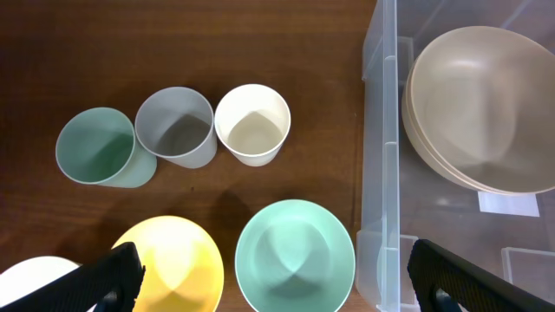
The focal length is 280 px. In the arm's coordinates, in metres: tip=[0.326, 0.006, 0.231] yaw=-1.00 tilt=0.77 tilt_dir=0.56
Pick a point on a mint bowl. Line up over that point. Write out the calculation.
Mint bowl: pixel (295, 255)
Going straight down, the gripper lands at: (274, 251)
Error right in the picture ~ 0.024 m
Error up in the picture ~ -0.005 m
Picture right, in the arm's axes = (cos(yaw), sin(yaw)) = (cos(-1.00), sin(-1.00)) = (0.540, -0.841)
Picture up, in the arm's axes = (-sin(yaw), cos(yaw)) = (0.841, 0.540)
Move = error right * picture right + error up * picture up = 0.024 * (0.540, -0.841) + (-0.005) * (0.841, 0.540) = (0.009, -0.023) m
Target = tip + move = (0.326, 0.006) + (0.009, -0.023) = (0.335, -0.017) m
Distance to move = sqrt(0.009**2 + (-0.023)**2) = 0.025 m
Already lined up (within 0.02 m)? 0.025 >= 0.02, so no
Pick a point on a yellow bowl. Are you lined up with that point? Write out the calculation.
Yellow bowl: pixel (169, 265)
Going straight down, the gripper lands at: (274, 251)
Error right in the picture ~ -0.118 m
Error up in the picture ~ -0.018 m
Picture right, in the arm's axes = (cos(yaw), sin(yaw)) = (cos(-1.00), sin(-1.00)) = (0.540, -0.841)
Picture up, in the arm's axes = (-sin(yaw), cos(yaw)) = (0.841, 0.540)
Move = error right * picture right + error up * picture up = -0.118 * (0.540, -0.841) + (-0.018) * (0.841, 0.540) = (-0.079, 0.090) m
Target = tip + move = (0.326, 0.006) + (-0.079, 0.090) = (0.247, 0.096) m
Distance to move = sqrt((-0.079)**2 + 0.090**2) = 0.120 m
Lined up (within 0.02 m)? 0.120 >= 0.02, so no
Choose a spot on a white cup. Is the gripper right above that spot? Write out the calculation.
White cup: pixel (251, 124)
Going straight down, the gripper lands at: (274, 251)
Error right in the picture ~ -0.031 m
Error up in the picture ~ 0.152 m
Picture right, in the arm's axes = (cos(yaw), sin(yaw)) = (cos(-1.00), sin(-1.00)) = (0.540, -0.841)
Picture up, in the arm's axes = (-sin(yaw), cos(yaw)) = (0.841, 0.540)
Move = error right * picture right + error up * picture up = -0.031 * (0.540, -0.841) + 0.152 * (0.841, 0.540) = (0.111, 0.108) m
Target = tip + move = (0.326, 0.006) + (0.111, 0.108) = (0.437, 0.114) m
Distance to move = sqrt(0.111**2 + 0.108**2) = 0.155 m
Lined up (within 0.02 m)? 0.155 >= 0.02, so no
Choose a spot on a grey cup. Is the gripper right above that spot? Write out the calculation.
Grey cup: pixel (178, 126)
Going straight down, the gripper lands at: (274, 251)
Error right in the picture ~ -0.120 m
Error up in the picture ~ 0.144 m
Picture right, in the arm's axes = (cos(yaw), sin(yaw)) = (cos(-1.00), sin(-1.00)) = (0.540, -0.841)
Picture up, in the arm's axes = (-sin(yaw), cos(yaw)) = (0.841, 0.540)
Move = error right * picture right + error up * picture up = -0.120 * (0.540, -0.841) + 0.144 * (0.841, 0.540) = (0.056, 0.179) m
Target = tip + move = (0.326, 0.006) + (0.056, 0.179) = (0.382, 0.185) m
Distance to move = sqrt(0.056**2 + 0.179**2) = 0.188 m
Lined up (within 0.02 m)? 0.188 >= 0.02, so no
